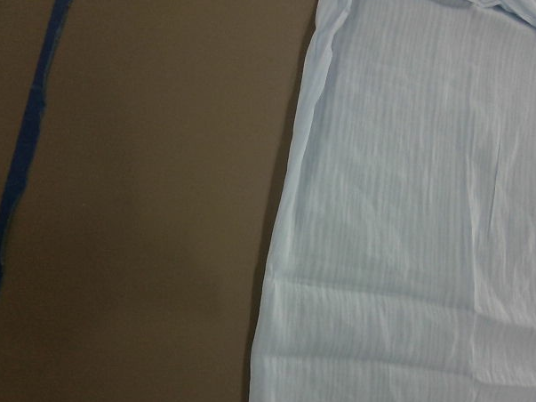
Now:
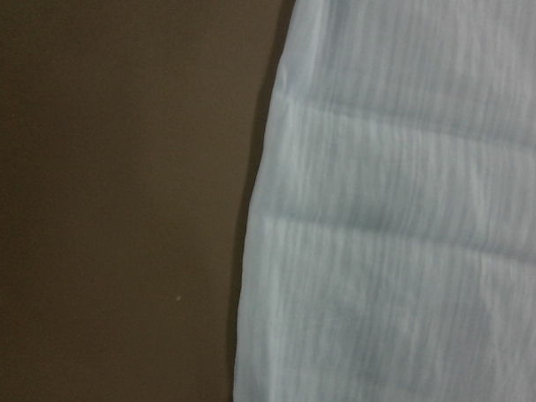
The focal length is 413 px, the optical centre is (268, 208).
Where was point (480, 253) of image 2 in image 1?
[388, 364]
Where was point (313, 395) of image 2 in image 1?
out of view
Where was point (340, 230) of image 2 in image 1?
[308, 360]
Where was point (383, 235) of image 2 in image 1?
[333, 360]
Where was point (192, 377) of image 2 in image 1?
out of view
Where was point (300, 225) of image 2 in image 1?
[285, 359]
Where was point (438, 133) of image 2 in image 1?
[360, 293]
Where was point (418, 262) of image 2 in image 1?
[354, 375]
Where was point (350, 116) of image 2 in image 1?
[310, 285]
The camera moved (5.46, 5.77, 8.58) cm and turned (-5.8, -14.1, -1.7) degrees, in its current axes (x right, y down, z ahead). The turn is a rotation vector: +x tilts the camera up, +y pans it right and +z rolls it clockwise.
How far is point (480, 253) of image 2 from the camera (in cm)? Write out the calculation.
Match in image 1: (388, 364)
Lens distortion: small
With the camera's turn undone = (388, 364) rotated by (5.8, 14.1, 1.7) degrees = (498, 337)
Parallax in y = 337 - 253 = 84 px
Pixels from centre = 337 - 208 = 129 px
Depth = (focal length · move down - pixels from centre · move ahead) / parallax = (413 · 5.77 - 129 · 8.58) / 84 = (2383.01 - 1106.82) / 84 = 1276.19 / 84 = 15.2 cm
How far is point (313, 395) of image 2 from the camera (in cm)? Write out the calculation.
Match in image 1: out of view, so can't triangulate
Estimated depth ≈ 14.9 cm
